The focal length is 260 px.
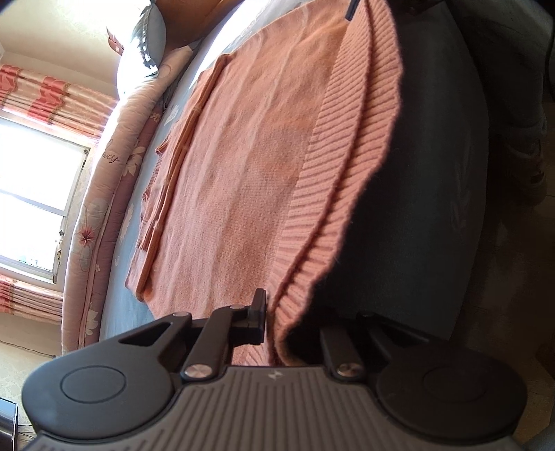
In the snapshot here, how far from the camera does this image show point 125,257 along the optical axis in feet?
2.060

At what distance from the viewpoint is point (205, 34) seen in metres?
0.877

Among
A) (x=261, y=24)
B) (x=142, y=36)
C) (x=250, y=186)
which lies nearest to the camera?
(x=250, y=186)

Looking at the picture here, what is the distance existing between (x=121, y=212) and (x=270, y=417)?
107.5 cm

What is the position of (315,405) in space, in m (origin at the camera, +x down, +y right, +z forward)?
(0.038, 0.009, 0.048)

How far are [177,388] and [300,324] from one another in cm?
5.5

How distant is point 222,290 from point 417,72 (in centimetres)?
22.0

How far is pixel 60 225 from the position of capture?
6.348 ft

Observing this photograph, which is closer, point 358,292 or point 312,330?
point 312,330

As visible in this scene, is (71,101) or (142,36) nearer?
(142,36)

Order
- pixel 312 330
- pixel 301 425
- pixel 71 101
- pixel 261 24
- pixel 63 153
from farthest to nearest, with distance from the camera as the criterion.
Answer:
pixel 63 153
pixel 71 101
pixel 261 24
pixel 312 330
pixel 301 425

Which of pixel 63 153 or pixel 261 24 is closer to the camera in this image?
pixel 261 24

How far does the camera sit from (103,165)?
0.829m

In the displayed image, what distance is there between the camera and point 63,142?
181.3 cm

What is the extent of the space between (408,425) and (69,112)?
2.756m

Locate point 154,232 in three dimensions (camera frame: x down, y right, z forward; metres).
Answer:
(-0.004, -0.198, 0.392)

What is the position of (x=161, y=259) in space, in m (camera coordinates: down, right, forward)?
(0.037, -0.171, 0.363)

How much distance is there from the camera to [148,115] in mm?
897

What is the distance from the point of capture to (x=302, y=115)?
191 mm

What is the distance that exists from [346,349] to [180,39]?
53.62 inches

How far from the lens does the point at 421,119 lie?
0.118 meters

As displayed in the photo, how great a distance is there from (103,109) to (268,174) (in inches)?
98.86

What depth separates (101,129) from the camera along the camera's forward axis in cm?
184.4
